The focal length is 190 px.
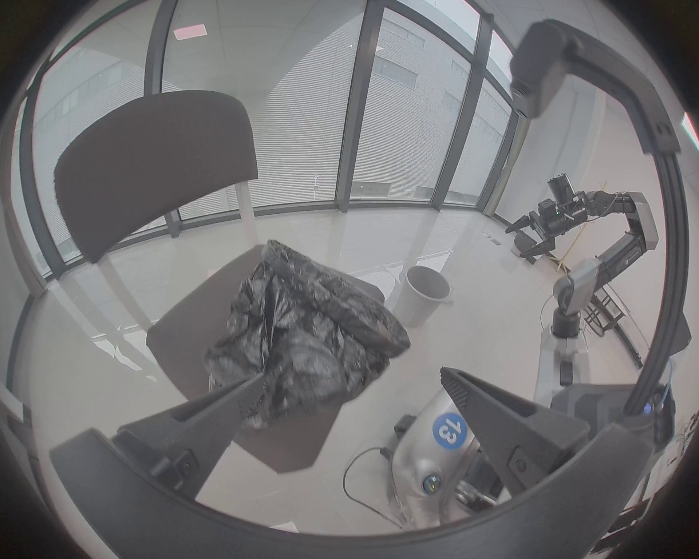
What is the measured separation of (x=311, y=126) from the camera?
3.849ft

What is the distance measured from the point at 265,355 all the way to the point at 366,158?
1.797 m

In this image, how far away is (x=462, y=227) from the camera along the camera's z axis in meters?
2.046

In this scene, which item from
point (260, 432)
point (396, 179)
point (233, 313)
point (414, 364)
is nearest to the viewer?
point (260, 432)

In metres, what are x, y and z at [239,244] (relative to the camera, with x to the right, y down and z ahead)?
(-0.744, -0.251, 1.135)

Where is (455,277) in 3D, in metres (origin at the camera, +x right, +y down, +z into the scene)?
(0.778, -0.031, 1.267)

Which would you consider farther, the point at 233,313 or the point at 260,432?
the point at 233,313

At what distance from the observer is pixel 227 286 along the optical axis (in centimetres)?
34.6

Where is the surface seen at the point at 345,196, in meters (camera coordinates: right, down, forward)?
(-0.040, -0.768, 1.613)

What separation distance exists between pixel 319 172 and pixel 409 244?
98.0 cm

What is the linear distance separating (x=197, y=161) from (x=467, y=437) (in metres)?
0.813

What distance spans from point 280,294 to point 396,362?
0.639 meters

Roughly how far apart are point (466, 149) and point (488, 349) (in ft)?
8.208

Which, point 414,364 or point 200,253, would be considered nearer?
point 414,364

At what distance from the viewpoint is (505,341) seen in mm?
893

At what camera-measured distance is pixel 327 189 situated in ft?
5.288

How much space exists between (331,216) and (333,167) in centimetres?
44.3

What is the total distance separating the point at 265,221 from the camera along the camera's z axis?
4.570 feet

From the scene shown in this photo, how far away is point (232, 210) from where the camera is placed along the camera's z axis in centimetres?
133.1

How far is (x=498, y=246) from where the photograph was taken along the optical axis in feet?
6.169

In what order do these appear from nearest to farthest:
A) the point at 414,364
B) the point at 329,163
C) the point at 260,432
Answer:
the point at 260,432, the point at 414,364, the point at 329,163

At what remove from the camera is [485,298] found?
1147 millimetres

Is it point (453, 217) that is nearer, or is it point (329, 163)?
point (329, 163)
